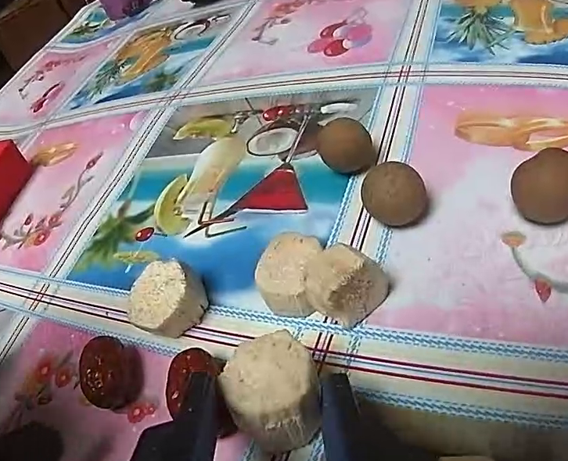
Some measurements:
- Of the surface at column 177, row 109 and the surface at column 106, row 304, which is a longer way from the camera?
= surface at column 177, row 109
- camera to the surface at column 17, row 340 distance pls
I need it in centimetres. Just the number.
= 19.0
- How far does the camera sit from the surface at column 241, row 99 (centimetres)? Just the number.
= 25.3
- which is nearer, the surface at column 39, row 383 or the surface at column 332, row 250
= surface at column 332, row 250
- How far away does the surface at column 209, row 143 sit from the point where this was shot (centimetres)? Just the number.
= 23.6
